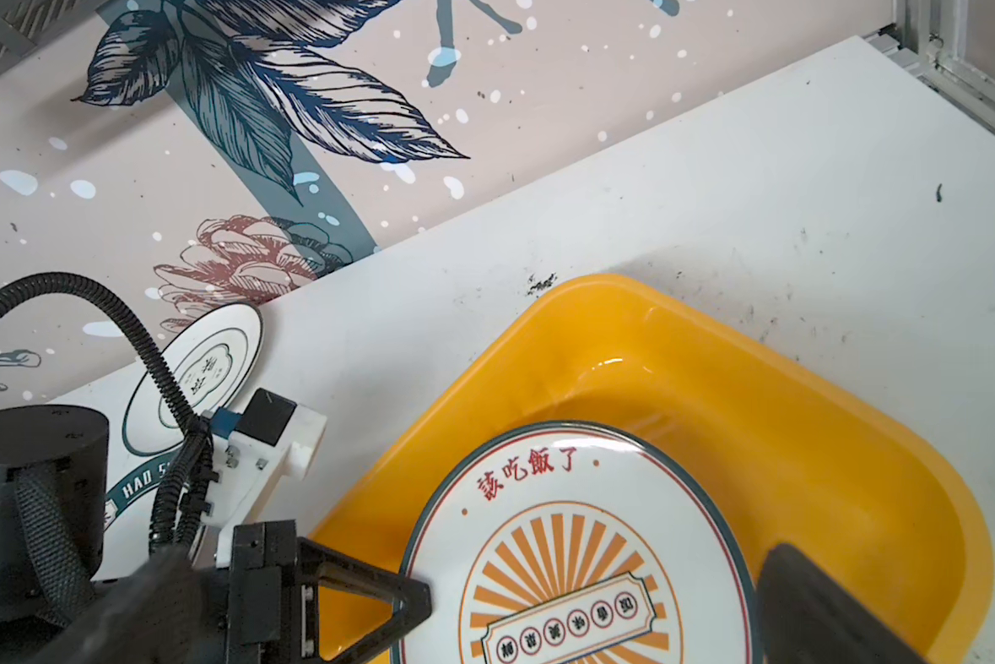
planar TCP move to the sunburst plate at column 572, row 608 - 4.8 centimeters right and 19.6 centimeters down
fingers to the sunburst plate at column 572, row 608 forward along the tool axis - 12.2 centimeters
